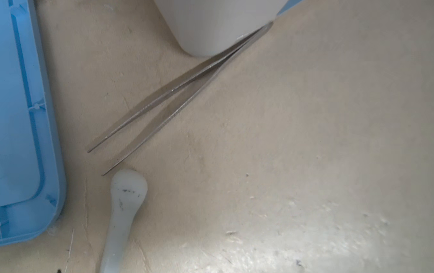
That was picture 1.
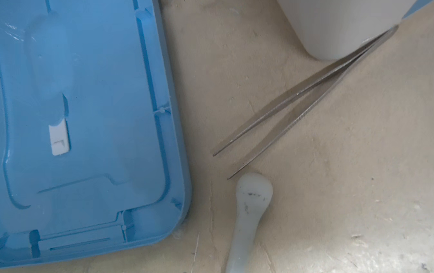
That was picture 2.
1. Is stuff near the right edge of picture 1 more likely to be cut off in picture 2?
Yes.
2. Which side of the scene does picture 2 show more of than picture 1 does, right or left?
Left.
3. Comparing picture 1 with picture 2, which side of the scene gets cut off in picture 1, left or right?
Left.
